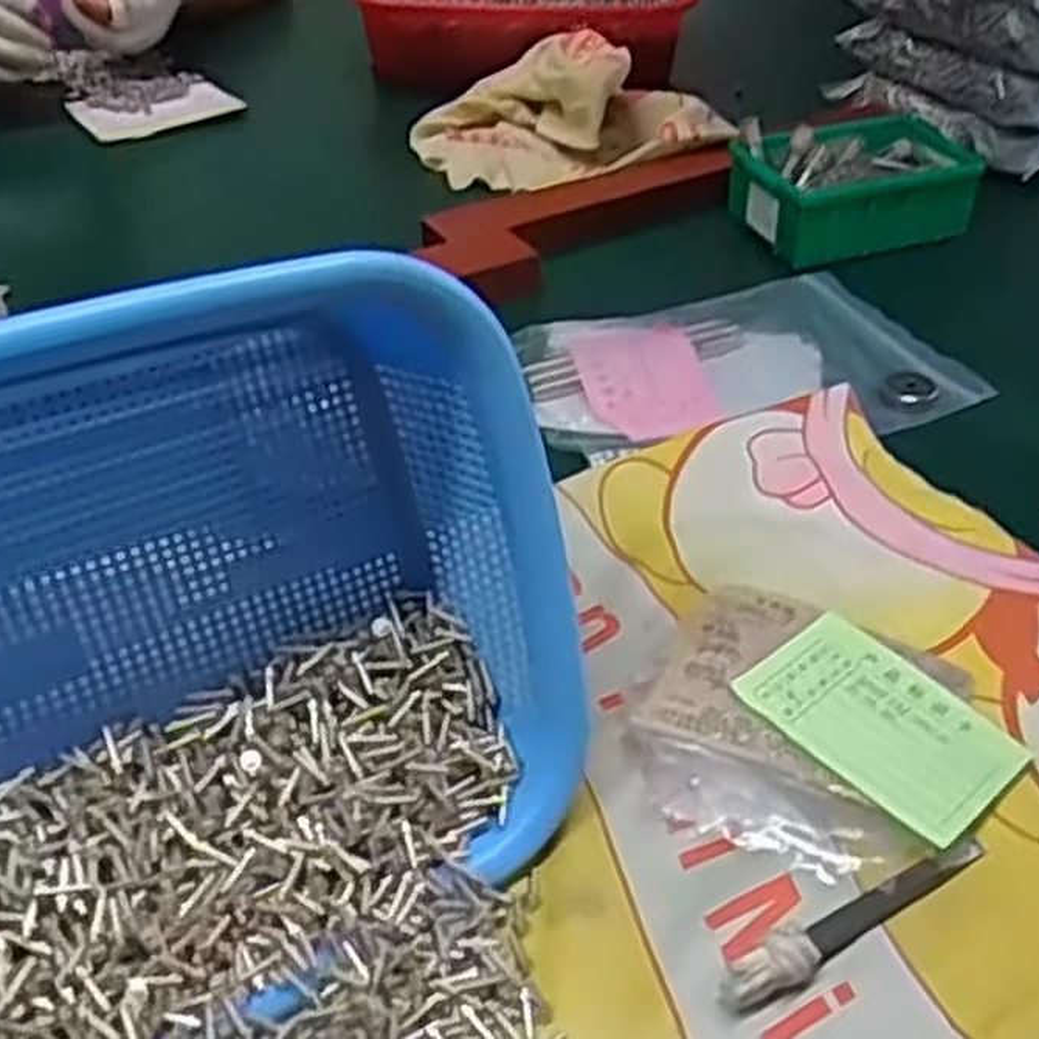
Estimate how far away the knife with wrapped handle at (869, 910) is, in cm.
38.0
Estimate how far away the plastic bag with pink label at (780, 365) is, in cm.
64.7
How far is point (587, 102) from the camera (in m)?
0.821
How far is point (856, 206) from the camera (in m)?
0.751
